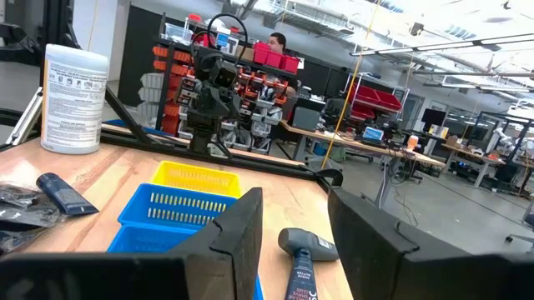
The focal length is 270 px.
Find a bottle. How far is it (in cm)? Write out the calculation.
Location: (75, 78)
Edge pixels: (66, 153), (77, 49)
Size in pixels = √((77 − 66)² + (153 − 49)²) = 105 px
True size ≈ 21.5 cm
Depth = focal length × true size / size in pixels = 270 × 21.5 / 105 = 55.3 cm
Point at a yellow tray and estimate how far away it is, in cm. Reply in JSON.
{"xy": [177, 175], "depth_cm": 52.8}
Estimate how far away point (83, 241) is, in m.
0.342
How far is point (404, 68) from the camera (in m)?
5.407
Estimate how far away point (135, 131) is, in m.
0.694
